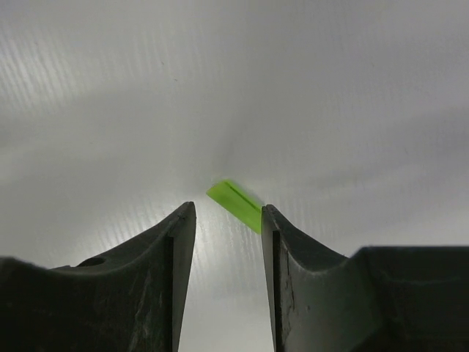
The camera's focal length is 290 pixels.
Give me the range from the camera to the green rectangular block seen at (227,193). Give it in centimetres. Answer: 17.3 cm
